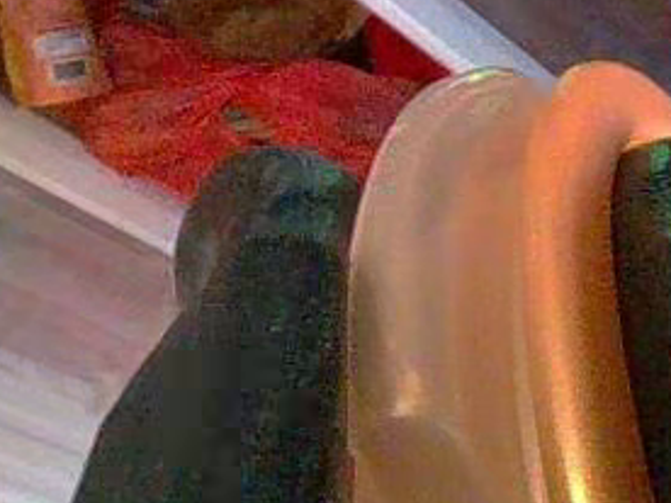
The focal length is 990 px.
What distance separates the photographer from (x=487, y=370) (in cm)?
7.4

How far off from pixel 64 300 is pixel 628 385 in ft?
1.970

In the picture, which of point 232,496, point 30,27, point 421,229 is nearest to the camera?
point 232,496

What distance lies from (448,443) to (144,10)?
1.562 feet

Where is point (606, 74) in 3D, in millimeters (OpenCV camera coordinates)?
(28, -19, 100)

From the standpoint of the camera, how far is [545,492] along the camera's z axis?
6.7 cm

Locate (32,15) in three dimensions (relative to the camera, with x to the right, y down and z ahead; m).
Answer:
(-0.141, -0.111, 0.461)

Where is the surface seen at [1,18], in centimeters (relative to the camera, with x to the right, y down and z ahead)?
(-15.7, -11.0, 46.6)

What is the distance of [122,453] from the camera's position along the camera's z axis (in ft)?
0.213

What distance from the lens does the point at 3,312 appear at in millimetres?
659

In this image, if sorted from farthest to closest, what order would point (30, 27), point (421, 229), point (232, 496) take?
point (30, 27) → point (421, 229) → point (232, 496)

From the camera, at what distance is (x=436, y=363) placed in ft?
0.248

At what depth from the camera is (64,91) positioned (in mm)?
482

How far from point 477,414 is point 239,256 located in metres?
0.021

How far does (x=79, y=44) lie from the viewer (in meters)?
0.472

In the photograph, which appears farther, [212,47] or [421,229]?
[212,47]

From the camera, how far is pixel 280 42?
1.675ft

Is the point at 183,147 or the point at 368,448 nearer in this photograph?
the point at 368,448

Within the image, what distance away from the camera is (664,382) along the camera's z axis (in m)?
0.067

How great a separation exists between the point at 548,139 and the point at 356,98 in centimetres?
42.7
